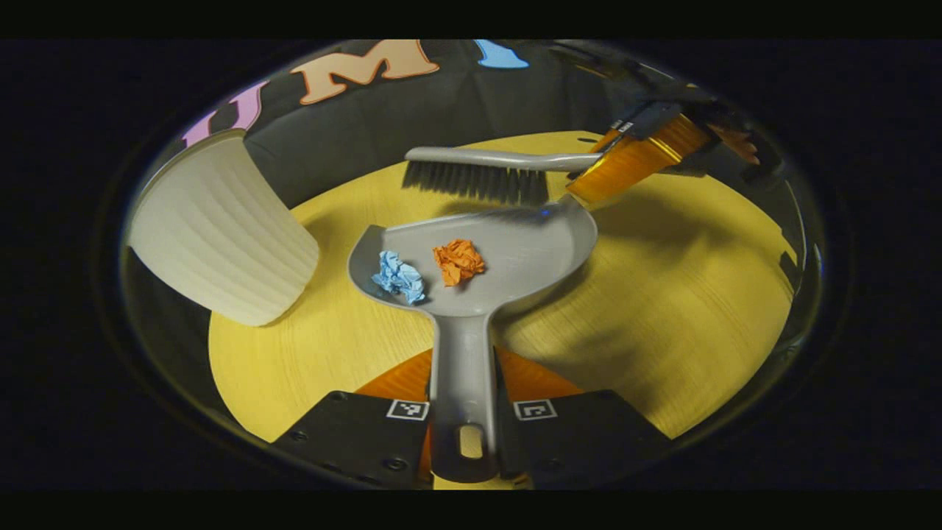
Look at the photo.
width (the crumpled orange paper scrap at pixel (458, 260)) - 3.7 centimeters.
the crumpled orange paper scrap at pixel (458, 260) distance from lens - 20.0 centimeters.
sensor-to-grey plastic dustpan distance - 20.9 centimeters.
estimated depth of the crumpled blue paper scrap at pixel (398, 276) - 20.0 centimeters.
